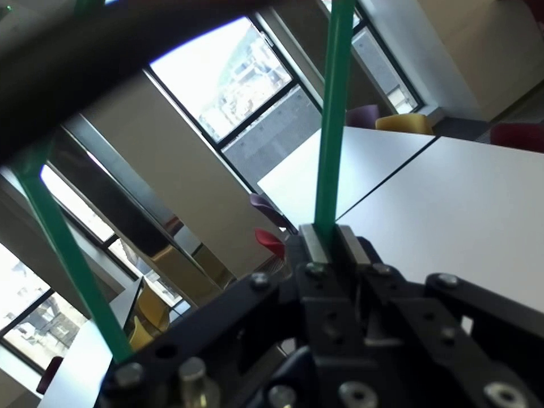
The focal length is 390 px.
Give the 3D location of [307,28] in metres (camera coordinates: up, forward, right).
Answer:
(1.441, 3.207, 0.287)

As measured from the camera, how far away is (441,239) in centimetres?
123.9

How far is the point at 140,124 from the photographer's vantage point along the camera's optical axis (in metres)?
3.252

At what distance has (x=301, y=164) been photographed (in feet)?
9.304

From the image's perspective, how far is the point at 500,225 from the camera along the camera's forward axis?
1129 millimetres

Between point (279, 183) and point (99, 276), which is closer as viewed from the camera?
point (279, 183)

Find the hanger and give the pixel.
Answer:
(335, 124)

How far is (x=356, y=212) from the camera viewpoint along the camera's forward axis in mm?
1735

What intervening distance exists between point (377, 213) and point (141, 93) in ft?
7.915

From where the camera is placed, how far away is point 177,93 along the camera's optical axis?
135.79 inches

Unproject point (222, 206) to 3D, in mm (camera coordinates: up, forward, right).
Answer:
(-24, 3580, -458)

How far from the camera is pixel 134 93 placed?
3192mm

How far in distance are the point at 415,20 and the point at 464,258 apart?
2.550 meters

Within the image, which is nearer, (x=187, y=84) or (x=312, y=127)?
(x=187, y=84)

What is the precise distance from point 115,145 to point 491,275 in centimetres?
299.7

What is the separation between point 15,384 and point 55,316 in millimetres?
726

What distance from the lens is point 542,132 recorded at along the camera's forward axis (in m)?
1.373
